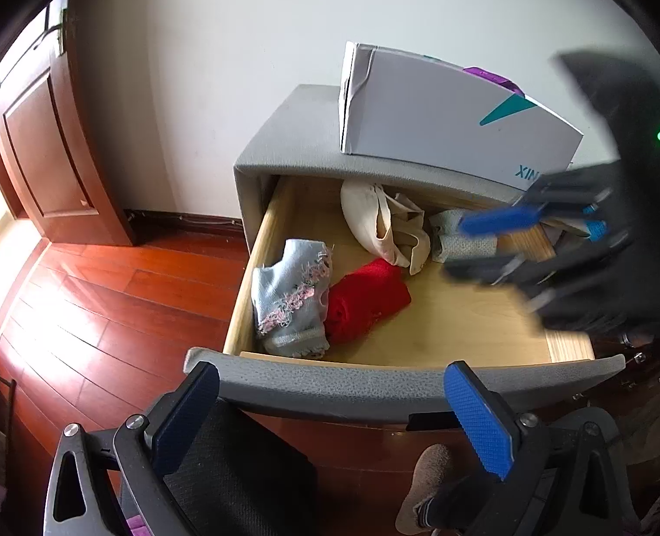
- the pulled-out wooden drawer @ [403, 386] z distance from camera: 0.14 metres
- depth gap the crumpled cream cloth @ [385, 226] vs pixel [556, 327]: 0.20 metres
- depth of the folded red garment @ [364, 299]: 0.24 metres
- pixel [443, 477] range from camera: 0.42 metres
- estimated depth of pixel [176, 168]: 0.74 metres
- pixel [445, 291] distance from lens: 0.32 metres
